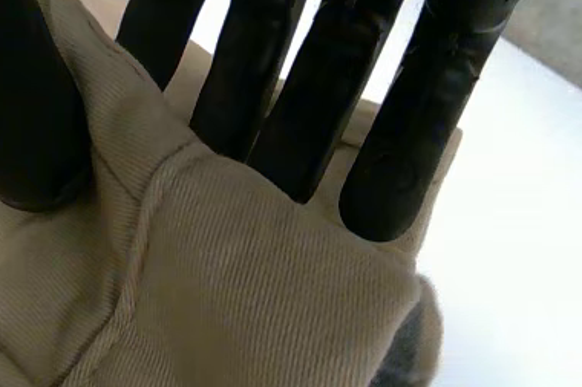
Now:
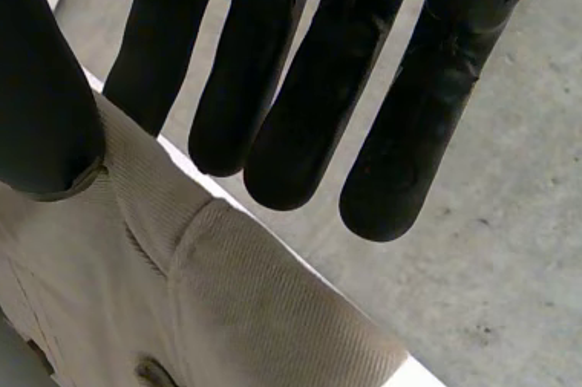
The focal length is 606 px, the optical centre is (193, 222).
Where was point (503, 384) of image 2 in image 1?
out of view
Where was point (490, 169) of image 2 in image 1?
out of view
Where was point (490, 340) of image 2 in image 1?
out of view
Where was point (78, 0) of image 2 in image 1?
out of view
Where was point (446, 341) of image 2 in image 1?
out of view
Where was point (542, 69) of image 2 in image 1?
out of view
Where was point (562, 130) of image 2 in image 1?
out of view
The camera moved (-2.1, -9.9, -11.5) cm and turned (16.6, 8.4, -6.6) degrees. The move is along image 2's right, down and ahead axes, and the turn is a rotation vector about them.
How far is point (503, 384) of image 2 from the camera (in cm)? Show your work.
In image 1: out of view, so can't triangulate
Depth by eye ≈ 64.0 cm
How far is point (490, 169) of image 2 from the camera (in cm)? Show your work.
In image 1: out of view, so can't triangulate
Depth by eye ≈ 63.9 cm
